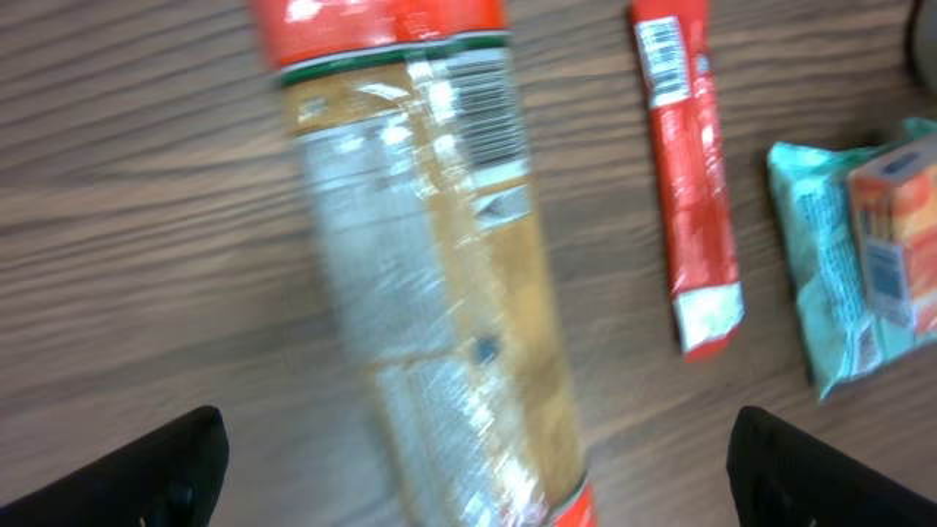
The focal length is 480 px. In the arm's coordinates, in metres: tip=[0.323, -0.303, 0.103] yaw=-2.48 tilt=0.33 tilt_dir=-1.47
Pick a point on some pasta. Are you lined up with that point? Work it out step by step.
Pasta: pixel (425, 278)
Where the gripper would land: (430, 324)
Gap right in the image ≈ -0.001 m
Gap up in the image ≈ 0.016 m
Image right, in the arm's axes = (cos(yaw), sin(yaw)) = (cos(-2.48), sin(-2.48)) = (-0.789, -0.614)
Image up, in the arm's axes = (-sin(yaw), cos(yaw)) = (0.614, -0.789)
Move = gap right · image right + gap up · image up = -0.001 · (-0.789, -0.614) + 0.016 · (0.614, -0.789) = (0.011, -0.012) m
Target = tip + move = (0.323, -0.303) + (0.011, -0.012) = (0.334, -0.315) m
Distance to move = √(0.011² + (-0.012)²) = 0.016 m
Lined up (within 0.02 m)? 0.016 < 0.02, so yes
